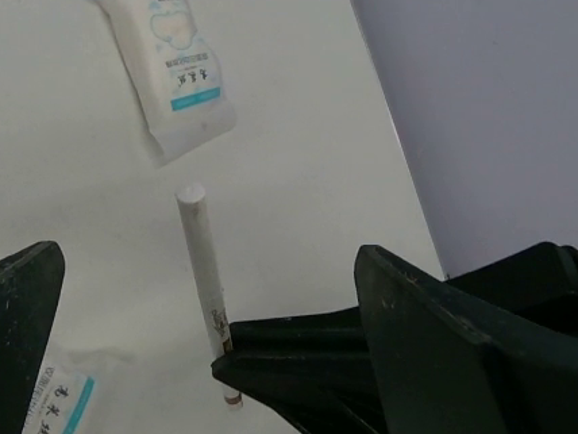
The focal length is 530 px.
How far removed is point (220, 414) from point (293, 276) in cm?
15.9

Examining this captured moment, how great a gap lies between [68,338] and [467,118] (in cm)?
58.8

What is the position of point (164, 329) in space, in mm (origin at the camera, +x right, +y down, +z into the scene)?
(-106, 95, 440)

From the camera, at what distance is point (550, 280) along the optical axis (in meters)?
0.18

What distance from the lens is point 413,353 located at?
109mm

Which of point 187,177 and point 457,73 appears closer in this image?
point 187,177

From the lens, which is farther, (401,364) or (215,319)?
(215,319)

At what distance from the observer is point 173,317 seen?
1.473 feet

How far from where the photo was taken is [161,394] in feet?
1.40

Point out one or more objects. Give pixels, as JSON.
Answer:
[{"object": "thin white stick", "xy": [199, 246]}]

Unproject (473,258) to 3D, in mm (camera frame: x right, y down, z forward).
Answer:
(261, 59, 788)

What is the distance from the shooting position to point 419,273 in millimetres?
122

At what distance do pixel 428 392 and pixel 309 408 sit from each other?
97 mm

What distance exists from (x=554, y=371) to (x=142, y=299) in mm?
400

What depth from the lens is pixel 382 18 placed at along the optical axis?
78.5cm

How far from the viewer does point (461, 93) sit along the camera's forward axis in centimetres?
74.1

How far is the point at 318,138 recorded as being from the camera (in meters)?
0.63

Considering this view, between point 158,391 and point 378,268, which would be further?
point 158,391
